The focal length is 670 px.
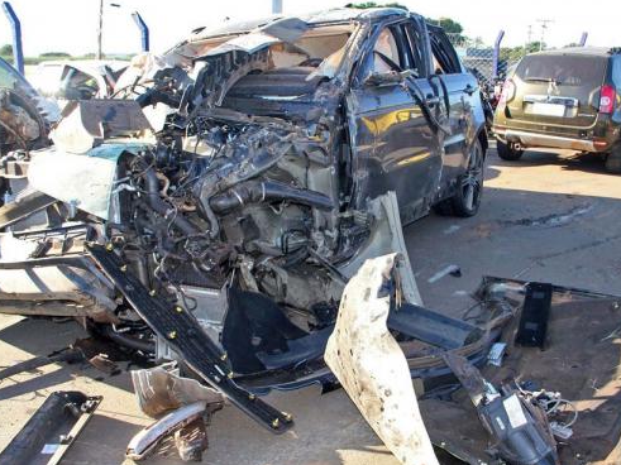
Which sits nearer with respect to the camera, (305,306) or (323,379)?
(323,379)

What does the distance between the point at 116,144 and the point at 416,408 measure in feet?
7.28

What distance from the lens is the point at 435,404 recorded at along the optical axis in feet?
9.65

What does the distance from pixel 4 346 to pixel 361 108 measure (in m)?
2.91

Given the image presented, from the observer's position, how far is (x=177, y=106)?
4.37 metres

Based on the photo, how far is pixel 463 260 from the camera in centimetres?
618

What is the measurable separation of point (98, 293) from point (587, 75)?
901 cm

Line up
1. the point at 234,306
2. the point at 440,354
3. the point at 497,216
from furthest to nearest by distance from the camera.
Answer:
1. the point at 497,216
2. the point at 234,306
3. the point at 440,354

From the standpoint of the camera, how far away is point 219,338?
3.45 meters

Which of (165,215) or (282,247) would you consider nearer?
(165,215)

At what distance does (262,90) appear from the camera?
16.0 feet

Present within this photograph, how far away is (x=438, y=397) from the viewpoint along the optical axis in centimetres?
303

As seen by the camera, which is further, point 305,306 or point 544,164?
point 544,164

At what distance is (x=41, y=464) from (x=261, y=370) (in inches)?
43.6

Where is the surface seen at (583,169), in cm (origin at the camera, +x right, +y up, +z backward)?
(456, 104, -1111)

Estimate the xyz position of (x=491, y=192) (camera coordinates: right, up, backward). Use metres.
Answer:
(2.50, 0.55, -9.23)

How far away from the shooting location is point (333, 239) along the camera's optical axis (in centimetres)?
445

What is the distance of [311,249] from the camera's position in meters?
4.18

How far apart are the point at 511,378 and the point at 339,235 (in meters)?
1.66

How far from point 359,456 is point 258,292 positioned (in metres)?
1.10

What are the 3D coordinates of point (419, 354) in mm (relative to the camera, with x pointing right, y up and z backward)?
(532, -597, -3274)

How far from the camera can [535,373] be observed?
10.8 ft

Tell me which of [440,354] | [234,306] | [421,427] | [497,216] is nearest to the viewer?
[421,427]
